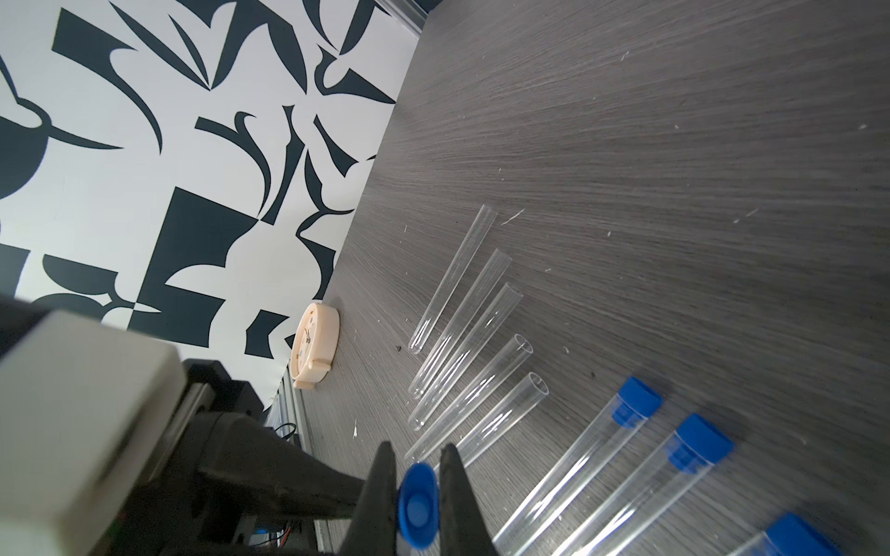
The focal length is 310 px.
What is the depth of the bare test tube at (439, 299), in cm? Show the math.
True span ≈ 15.9 cm
Endpoints: (411, 352), (490, 207)
Span in pixels = √((490 - 411)² + (352 - 207)²) = 165 px
Distance from the camera = focal length · true span / span in pixels = 310 · 15.9 / 165 = 29.9 cm
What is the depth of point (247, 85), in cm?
54.8
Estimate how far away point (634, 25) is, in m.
0.216
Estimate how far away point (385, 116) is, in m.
0.665
